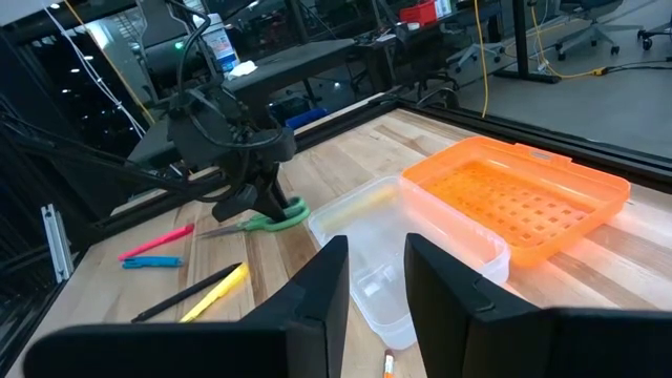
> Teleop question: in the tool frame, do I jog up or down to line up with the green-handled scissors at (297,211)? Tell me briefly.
Move the gripper down.
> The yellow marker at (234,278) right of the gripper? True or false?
False
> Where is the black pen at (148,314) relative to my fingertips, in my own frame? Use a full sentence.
Move the gripper 25.0 cm left, 23.7 cm down and 24.0 cm forward.
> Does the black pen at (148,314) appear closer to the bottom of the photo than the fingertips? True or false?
True.
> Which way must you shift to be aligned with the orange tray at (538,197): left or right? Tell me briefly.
Going by the photo, right.
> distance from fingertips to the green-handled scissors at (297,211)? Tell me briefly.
It's 40.9 cm.
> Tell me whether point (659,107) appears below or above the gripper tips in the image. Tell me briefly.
Point (659,107) appears above the gripper tips in the image.
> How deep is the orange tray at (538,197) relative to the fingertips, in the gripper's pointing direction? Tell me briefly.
Something like 24.6 cm.
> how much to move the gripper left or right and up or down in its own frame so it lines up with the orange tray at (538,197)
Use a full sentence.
It's 20.3 cm right and 8.3 cm down in the gripper's frame.
